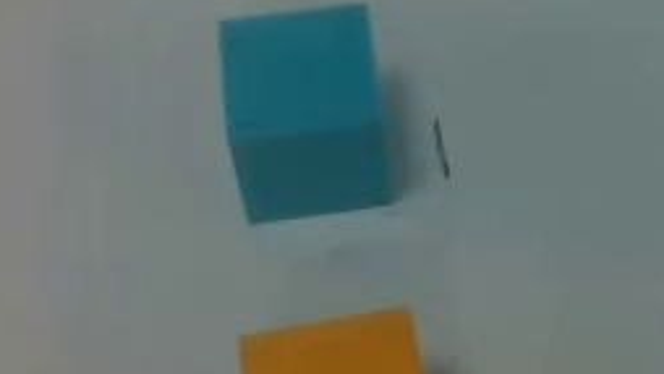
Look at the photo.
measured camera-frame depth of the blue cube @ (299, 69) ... 41.1 centimeters.
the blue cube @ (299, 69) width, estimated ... 3.9 centimeters.
